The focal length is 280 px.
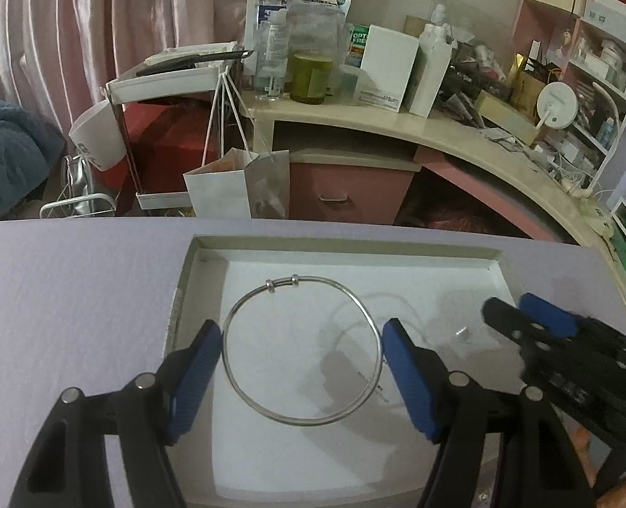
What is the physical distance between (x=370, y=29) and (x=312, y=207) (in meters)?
0.433

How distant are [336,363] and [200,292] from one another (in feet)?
0.364

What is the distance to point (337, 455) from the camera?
0.142 m

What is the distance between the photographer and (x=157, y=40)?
0.543 metres

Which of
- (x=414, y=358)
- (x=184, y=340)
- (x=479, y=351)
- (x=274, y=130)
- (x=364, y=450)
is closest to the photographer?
(x=414, y=358)

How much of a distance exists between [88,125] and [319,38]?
0.454m

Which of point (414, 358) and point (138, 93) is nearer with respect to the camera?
point (414, 358)

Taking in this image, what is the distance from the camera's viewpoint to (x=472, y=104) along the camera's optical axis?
645 millimetres

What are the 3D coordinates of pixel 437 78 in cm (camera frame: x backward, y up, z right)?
(-50.6, 39.9, 28.8)

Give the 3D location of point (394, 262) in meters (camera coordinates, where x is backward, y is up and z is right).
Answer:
(-0.243, -0.008, 0.072)

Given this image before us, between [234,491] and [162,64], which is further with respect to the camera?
[162,64]

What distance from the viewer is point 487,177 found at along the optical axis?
1.813ft

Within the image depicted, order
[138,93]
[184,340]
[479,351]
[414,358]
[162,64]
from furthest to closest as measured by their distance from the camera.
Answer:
[162,64], [138,93], [479,351], [184,340], [414,358]

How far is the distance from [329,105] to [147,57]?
1.931 ft

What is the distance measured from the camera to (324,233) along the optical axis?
0.835ft

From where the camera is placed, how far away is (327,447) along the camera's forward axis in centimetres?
14.5

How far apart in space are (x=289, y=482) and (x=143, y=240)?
0.749ft

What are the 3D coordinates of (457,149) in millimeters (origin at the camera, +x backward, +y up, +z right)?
(-509, 219, 306)

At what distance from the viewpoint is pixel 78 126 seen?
0.297 metres

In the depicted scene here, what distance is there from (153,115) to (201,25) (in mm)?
322

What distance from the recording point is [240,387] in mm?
162

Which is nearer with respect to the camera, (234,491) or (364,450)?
(234,491)

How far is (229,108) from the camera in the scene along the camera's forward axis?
0.424 m
